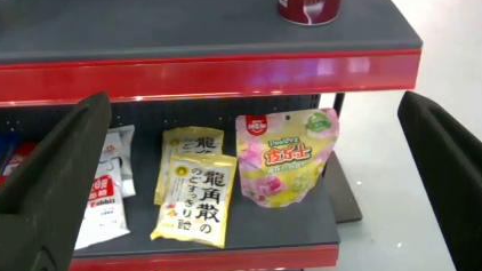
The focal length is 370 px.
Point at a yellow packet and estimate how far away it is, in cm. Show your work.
Location: (193, 210)
Endpoints: (166, 194), (228, 203)
Size in the image = √((228 - 166)² + (203 - 194)²) = 63 px
True size ≈ 12.3 cm
Distance = focal length · true size / size in the image = 370 · 12.3 / 63 = 72.2 cm
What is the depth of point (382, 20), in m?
0.40
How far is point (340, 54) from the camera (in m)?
0.36
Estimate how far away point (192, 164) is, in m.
0.78
